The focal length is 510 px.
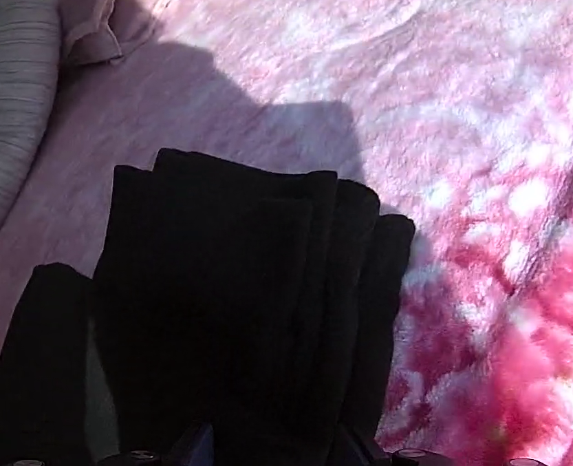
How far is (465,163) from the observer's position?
0.230 metres

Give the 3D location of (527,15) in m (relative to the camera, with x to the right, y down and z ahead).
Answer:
(0.138, -0.130, 0.255)

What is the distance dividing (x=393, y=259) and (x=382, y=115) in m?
0.113

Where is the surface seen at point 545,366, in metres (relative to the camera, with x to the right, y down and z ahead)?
(0.090, 0.043, 0.156)

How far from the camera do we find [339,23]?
0.387m

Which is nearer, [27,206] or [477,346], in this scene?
[477,346]

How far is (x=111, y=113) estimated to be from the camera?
0.654 metres

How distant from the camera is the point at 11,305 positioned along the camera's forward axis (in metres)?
0.542

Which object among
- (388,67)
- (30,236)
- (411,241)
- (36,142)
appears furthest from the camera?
(36,142)

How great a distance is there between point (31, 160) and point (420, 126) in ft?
2.417

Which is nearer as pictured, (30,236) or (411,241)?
(411,241)

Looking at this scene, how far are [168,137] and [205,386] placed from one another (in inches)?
13.60

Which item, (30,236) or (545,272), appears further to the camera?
(30,236)

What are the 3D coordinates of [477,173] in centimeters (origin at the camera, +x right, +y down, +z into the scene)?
(8.6, -2.9, 22.2)

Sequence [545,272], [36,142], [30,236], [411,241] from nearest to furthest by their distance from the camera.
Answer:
[545,272] < [411,241] < [30,236] < [36,142]

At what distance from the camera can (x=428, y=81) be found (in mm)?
278

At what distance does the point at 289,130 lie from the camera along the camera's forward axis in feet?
1.125

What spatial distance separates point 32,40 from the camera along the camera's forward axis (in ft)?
2.447

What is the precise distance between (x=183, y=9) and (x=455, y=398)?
715mm

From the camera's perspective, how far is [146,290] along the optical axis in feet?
0.609

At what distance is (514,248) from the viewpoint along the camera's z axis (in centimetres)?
19.0

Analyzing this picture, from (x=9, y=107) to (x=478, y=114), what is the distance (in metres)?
0.776

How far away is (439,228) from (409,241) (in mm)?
17
